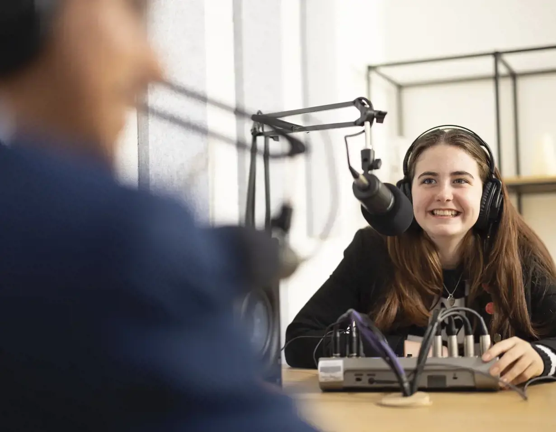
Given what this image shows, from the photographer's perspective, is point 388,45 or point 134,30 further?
point 388,45

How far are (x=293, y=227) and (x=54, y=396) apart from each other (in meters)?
0.52

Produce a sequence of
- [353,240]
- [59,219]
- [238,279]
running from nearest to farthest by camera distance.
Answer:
[59,219] → [238,279] → [353,240]

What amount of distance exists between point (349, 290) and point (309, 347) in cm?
26

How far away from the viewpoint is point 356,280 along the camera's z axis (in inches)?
62.8

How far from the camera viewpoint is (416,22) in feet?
10.2

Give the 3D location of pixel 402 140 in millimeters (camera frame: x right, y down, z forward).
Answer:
(559, -340, 2924)

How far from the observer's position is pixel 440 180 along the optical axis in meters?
1.53

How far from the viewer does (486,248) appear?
147 cm

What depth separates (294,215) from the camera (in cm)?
79

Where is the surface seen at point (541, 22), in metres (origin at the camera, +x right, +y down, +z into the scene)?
(1.19, -0.87, 2.93)

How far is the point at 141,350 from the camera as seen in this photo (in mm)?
245

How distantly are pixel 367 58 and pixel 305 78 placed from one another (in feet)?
3.25

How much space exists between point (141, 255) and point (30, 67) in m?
0.10

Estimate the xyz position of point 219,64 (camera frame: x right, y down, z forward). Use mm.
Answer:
(-72, -187, 807)

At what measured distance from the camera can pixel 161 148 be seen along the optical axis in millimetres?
444

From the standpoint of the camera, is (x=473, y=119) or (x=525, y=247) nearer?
(x=525, y=247)

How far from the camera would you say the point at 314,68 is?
8.34 ft

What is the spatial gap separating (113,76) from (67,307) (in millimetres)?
96

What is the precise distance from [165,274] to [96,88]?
0.09 metres

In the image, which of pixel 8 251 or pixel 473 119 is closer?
pixel 8 251

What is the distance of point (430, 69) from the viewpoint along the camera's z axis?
3053 millimetres

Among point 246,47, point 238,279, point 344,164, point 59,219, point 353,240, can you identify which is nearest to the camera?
point 59,219
